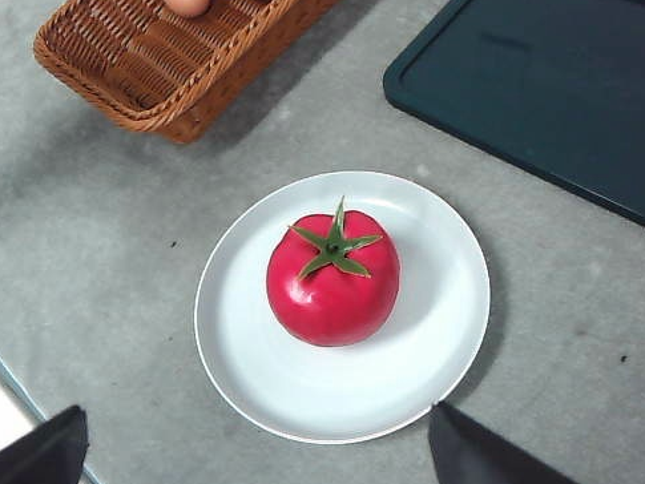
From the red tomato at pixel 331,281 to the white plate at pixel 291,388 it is 8.3 cm.
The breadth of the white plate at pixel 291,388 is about 18.3 cm.
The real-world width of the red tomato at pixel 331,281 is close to 7.5 cm.
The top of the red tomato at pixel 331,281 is 6.9 cm above the table.
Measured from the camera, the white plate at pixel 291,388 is 37.2 cm away.
